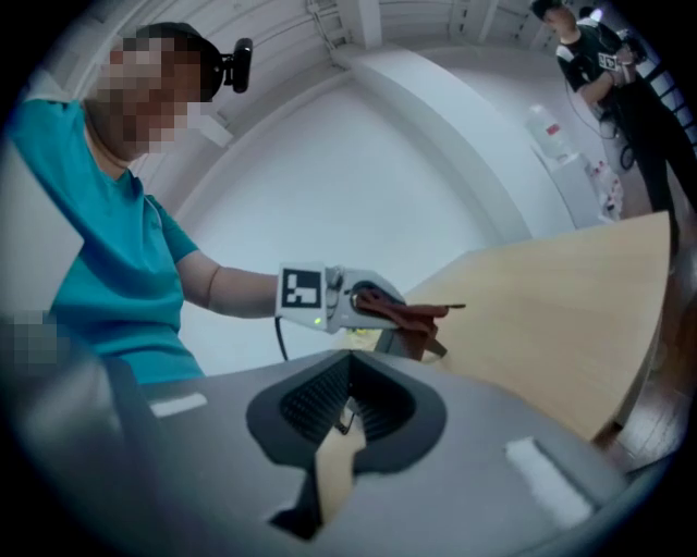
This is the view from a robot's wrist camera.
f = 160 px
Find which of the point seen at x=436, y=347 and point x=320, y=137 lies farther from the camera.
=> point x=320, y=137
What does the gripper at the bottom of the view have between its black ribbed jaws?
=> Nothing clearly visible.
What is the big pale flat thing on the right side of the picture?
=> It is a light wooden tabletop.
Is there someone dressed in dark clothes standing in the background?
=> Yes, there is.
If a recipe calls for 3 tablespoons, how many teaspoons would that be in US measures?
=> Three US tablespoons equal 9 teaspoons.
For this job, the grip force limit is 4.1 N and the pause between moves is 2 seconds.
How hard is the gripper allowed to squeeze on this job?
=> The grip force limit is 4.1 N.
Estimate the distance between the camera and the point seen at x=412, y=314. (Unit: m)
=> 0.247
